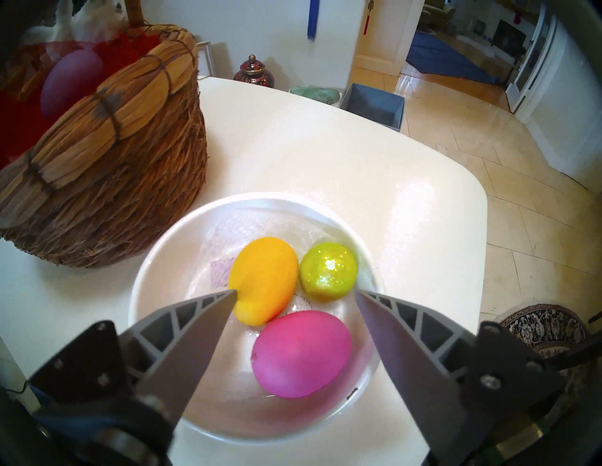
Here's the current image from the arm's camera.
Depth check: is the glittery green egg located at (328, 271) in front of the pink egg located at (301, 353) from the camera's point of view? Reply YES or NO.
NO
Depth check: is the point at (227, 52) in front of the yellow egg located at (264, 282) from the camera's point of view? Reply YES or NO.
NO
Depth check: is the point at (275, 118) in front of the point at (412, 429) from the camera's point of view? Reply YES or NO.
NO
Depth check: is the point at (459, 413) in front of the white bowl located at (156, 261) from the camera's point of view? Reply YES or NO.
YES
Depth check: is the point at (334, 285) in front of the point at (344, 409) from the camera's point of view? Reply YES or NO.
NO
